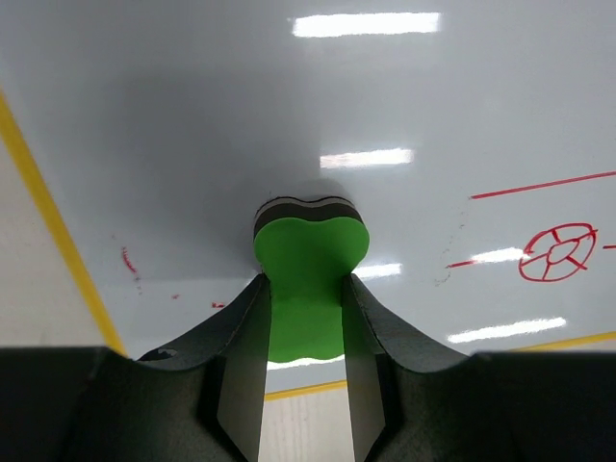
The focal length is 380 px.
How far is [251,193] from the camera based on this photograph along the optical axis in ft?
0.485

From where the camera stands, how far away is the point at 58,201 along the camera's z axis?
14.2 centimetres

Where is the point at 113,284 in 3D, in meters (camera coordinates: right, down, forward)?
(-0.087, 0.021, 0.166)

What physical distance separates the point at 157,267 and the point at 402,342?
0.119m

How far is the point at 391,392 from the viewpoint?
59mm

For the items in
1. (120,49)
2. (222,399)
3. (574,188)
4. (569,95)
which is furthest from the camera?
(574,188)

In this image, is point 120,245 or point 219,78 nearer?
point 219,78

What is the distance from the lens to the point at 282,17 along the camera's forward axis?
115mm

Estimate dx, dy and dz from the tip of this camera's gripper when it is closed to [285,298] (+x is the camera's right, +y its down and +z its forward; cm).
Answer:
(-0.9, 0.8, 0.4)

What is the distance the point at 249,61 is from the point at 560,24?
0.335 feet

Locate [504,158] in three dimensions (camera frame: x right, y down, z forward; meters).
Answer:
(0.077, -0.031, 0.150)

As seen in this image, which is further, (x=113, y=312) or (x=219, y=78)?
(x=113, y=312)

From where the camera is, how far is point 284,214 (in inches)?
5.44

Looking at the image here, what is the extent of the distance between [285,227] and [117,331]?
10.7 centimetres

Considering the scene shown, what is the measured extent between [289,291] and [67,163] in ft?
0.308

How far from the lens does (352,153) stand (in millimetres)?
142

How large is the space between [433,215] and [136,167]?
0.120m

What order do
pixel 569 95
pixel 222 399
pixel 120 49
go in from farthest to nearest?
1. pixel 569 95
2. pixel 120 49
3. pixel 222 399

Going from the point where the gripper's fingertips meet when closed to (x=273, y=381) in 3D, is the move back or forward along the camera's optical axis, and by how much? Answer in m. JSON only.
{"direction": "forward", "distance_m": 0.065}

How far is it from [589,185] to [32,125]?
8.57 inches

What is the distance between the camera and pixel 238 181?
14.4cm

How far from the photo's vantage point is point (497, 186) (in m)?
0.157

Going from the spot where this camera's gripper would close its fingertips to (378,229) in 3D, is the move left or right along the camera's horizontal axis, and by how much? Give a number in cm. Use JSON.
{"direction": "right", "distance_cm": 3.1}

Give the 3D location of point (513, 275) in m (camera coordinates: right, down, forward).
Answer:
(0.102, 0.019, 0.189)

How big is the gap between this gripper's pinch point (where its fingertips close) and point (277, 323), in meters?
0.025

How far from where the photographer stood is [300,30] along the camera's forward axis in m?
0.117

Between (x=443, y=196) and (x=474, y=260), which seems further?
(x=474, y=260)
